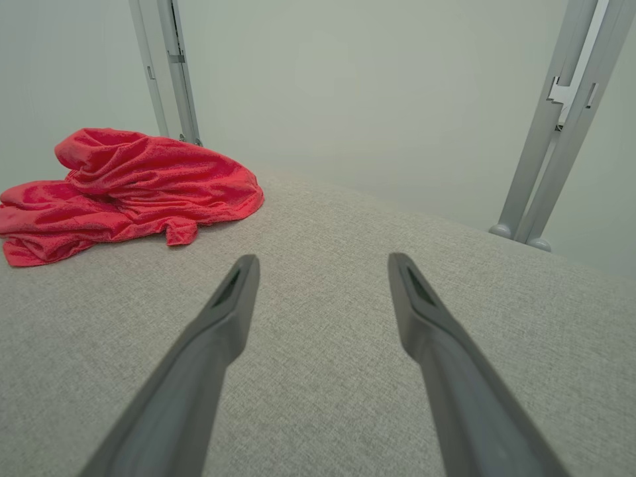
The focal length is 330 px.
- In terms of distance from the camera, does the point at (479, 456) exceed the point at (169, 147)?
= no
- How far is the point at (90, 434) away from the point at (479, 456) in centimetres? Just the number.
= 20.9
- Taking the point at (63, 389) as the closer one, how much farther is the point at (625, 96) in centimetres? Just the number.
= 25.2
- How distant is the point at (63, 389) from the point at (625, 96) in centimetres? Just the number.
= 71.4
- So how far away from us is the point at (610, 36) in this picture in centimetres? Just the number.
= 43.6
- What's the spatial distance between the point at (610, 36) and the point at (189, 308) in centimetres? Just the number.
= 63.2
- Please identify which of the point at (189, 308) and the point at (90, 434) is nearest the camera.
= point at (90, 434)
